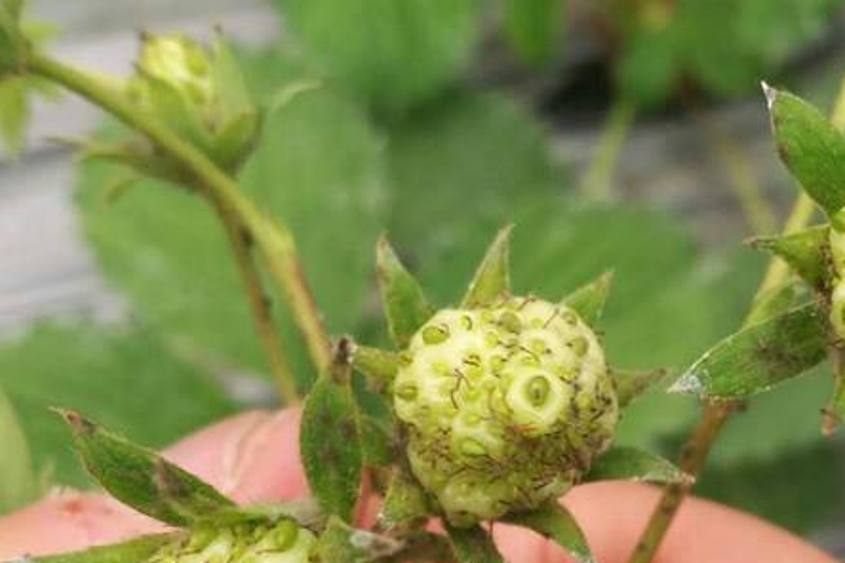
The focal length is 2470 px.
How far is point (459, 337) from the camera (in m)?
0.16
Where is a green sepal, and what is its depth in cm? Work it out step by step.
Position in the image: (339, 438)
Edges: (335, 345), (345, 524)
Apparent size = sqrt((345 - 335)^2 + (524 - 345)^2) = 179 px
Real size: about 1.2 cm
Depth = focal length * real size / apparent size = 2470 * 1.2 / 179 = 16.6 cm
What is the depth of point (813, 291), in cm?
16.8
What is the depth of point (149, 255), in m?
0.25
